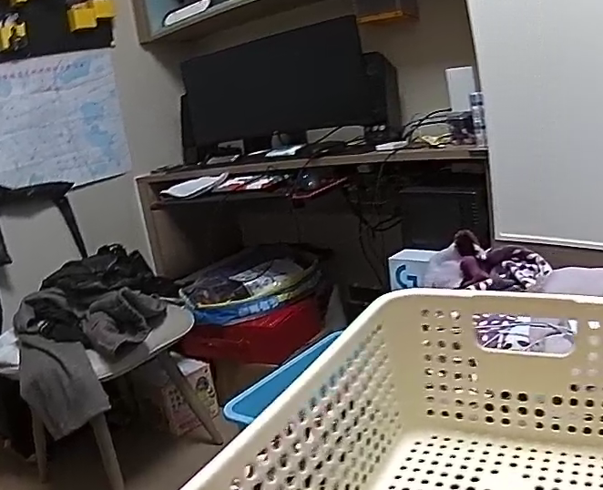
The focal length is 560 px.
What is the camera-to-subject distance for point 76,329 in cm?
130.2

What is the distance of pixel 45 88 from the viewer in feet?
6.35

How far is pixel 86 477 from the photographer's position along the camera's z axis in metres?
1.51

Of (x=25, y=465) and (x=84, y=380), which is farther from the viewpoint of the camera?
(x=25, y=465)

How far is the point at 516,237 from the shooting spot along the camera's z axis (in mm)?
1370

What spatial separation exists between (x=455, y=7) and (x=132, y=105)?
1.33 meters

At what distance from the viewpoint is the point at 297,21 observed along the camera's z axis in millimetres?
2099

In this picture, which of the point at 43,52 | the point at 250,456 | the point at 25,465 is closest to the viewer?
the point at 250,456

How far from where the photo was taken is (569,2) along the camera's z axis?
1.12m

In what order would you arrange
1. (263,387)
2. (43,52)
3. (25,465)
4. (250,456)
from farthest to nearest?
(43,52)
(25,465)
(263,387)
(250,456)

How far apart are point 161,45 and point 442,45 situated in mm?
1229

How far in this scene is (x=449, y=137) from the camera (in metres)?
1.67

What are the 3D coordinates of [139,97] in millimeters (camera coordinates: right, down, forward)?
(-667, -653, 2281)

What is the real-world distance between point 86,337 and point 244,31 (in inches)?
60.45

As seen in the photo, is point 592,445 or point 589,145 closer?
point 592,445

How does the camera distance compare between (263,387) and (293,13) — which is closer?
(263,387)

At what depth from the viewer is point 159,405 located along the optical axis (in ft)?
5.47

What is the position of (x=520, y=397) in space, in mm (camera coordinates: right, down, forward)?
(149, 96, 348)

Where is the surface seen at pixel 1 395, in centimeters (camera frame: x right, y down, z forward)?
(-88.6, 40.5, 143.9)

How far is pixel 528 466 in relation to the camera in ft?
1.06

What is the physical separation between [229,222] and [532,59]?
5.452 feet

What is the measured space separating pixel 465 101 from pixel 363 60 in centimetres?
34.0

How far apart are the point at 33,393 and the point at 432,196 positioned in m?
1.13
